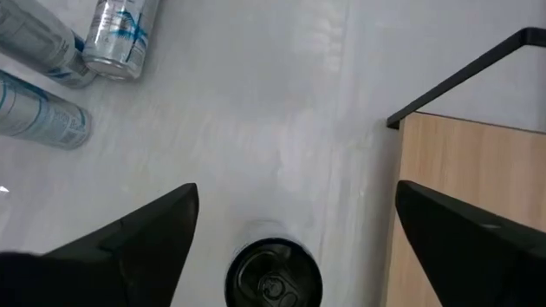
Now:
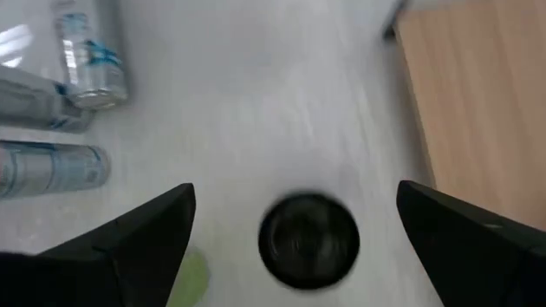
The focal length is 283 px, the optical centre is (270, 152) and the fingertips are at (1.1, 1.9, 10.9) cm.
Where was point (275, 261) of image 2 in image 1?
[235, 291]
